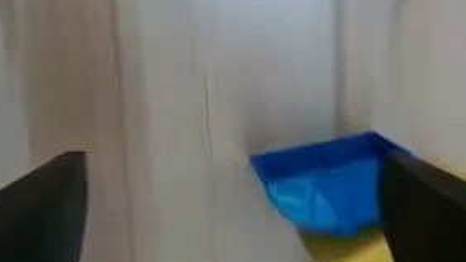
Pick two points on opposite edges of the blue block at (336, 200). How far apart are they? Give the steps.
Real size ~ 3.2 cm
Edge pixels: (324, 143), (343, 234)
Apparent size = sqrt((343 - 324)**2 + (234 - 143)**2) = 93 px
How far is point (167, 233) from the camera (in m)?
0.199
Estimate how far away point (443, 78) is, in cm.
19.4
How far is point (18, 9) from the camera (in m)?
0.187
